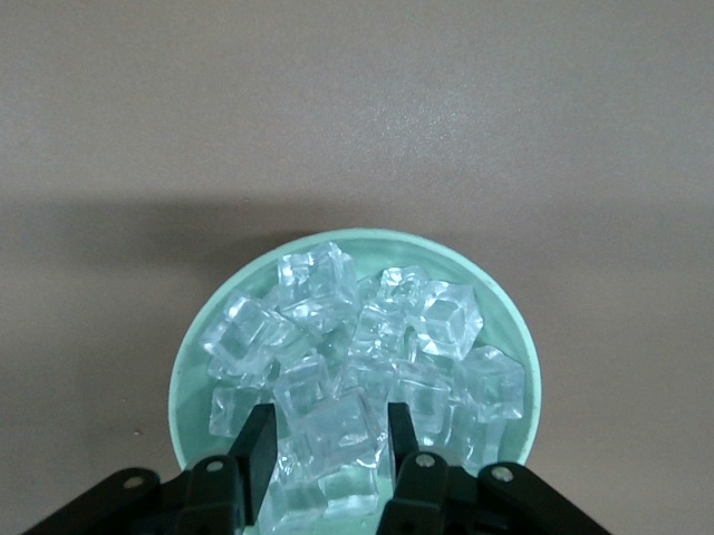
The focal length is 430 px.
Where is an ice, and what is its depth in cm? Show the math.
Location: (444, 318)
Endpoints: (410, 311), (481, 326)
Apparent size = √((481 − 410)² + (326 − 311)²) = 73 px
Real size ≈ 2.8 cm
Distance = focal length × real size / apparent size = 430 × 2.8 / 73 = 16.5 cm
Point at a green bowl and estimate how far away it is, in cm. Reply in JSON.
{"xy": [377, 250], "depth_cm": 16.6}
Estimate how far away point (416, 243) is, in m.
0.15
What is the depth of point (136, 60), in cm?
17.3
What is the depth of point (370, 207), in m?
0.19
